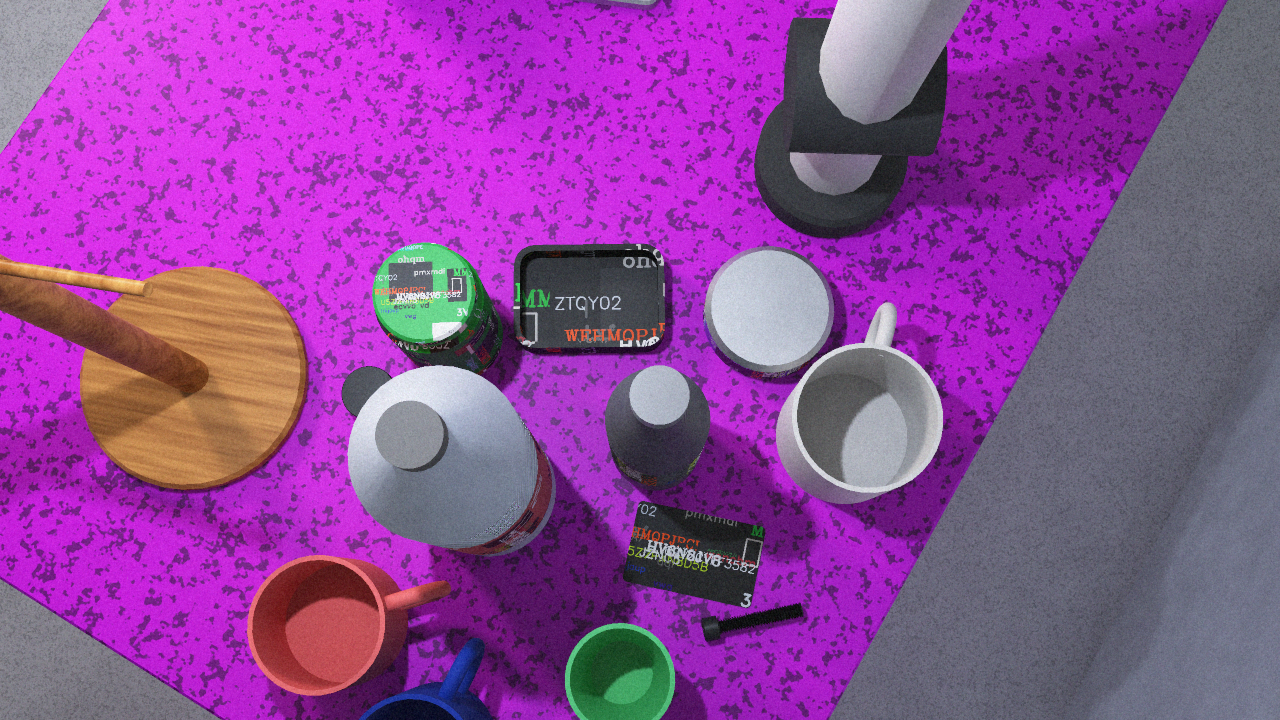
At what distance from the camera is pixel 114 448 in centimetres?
88.2

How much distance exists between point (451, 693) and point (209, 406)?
26.2 cm

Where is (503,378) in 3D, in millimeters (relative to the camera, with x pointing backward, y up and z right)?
(-904, -12, -92)

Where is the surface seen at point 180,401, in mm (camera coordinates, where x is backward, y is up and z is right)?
(-888, -27, -304)

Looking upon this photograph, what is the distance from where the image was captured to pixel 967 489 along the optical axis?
157.1cm

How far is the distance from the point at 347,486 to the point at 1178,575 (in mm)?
954

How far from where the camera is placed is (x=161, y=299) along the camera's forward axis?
2.952 feet

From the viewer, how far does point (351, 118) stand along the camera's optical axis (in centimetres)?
93.6

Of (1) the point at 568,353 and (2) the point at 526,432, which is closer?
(2) the point at 526,432

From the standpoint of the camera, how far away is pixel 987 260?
3.009ft

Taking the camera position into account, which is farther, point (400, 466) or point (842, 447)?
point (842, 447)

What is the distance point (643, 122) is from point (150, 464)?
1.324 ft

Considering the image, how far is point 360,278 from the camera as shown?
0.916 meters

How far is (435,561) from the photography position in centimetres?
88.3

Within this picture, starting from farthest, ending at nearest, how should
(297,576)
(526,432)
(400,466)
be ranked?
(297,576)
(526,432)
(400,466)

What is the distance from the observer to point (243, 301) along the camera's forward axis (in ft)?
2.951

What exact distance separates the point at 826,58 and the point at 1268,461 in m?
0.894
